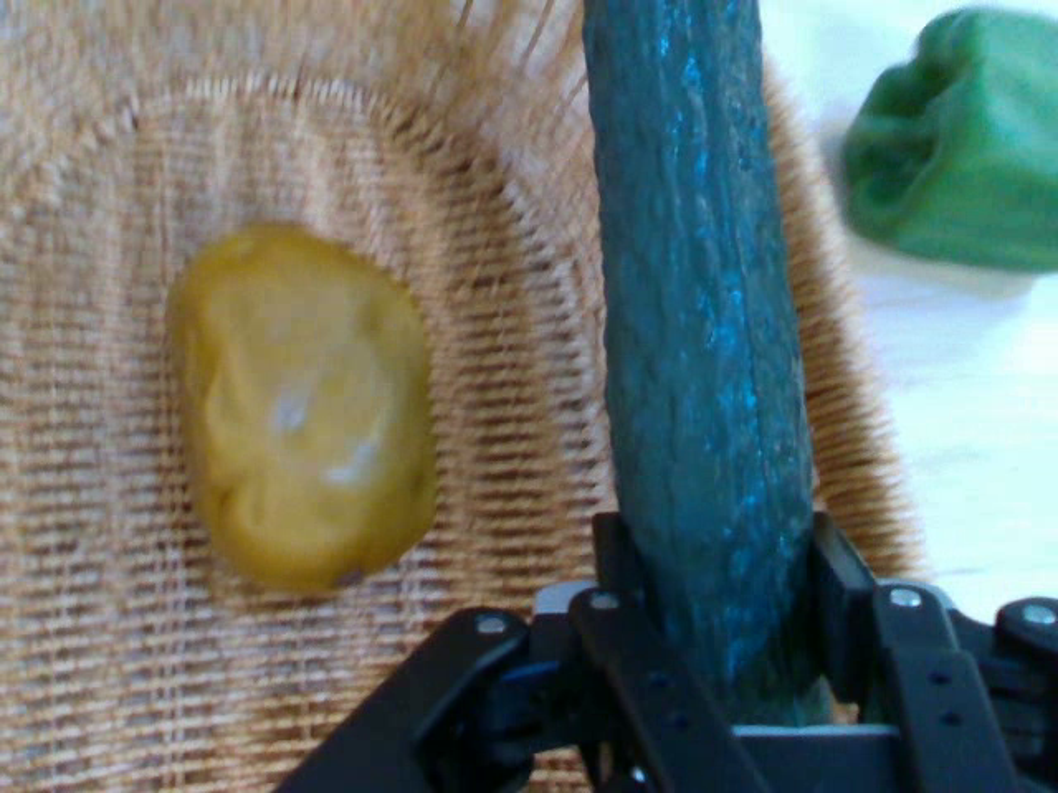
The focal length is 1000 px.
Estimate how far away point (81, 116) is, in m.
0.296
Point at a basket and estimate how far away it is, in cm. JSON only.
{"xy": [417, 131], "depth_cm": 32.0}
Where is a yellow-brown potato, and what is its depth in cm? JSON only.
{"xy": [303, 359], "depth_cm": 23.1}
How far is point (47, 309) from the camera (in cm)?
27.9
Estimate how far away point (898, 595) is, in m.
0.137
